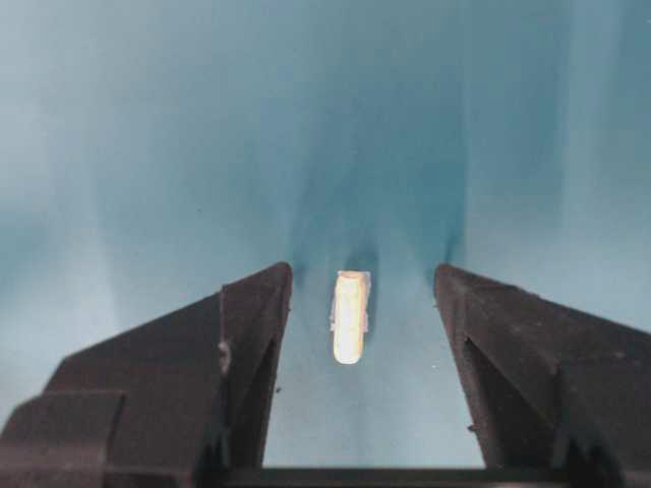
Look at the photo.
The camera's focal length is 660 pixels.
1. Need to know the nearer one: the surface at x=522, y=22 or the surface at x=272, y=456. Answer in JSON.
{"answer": "surface at x=522, y=22"}
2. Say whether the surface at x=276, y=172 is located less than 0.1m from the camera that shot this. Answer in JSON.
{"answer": false}
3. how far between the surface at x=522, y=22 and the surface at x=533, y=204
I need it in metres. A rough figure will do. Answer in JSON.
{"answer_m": 0.05}
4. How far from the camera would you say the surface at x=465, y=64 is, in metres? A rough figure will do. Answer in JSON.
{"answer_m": 0.16}
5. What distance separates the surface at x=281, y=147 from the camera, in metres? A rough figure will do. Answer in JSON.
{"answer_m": 0.17}
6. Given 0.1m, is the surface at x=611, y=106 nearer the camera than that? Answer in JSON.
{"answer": false}
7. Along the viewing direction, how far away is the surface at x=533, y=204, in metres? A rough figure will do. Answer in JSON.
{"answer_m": 0.17}
